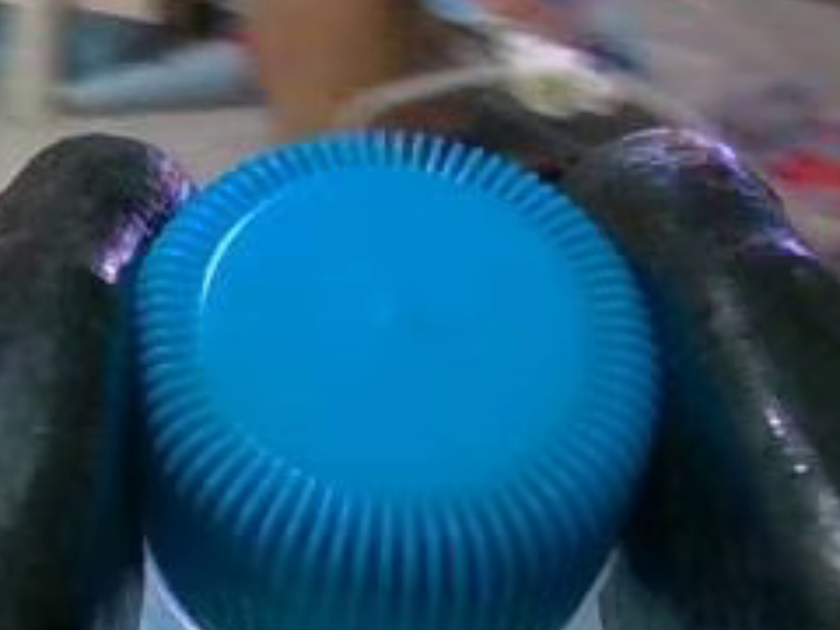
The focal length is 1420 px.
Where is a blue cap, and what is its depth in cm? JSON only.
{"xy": [393, 344], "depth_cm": 7.4}
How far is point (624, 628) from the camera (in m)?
0.082
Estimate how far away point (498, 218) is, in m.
0.080
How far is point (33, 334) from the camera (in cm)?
6.8
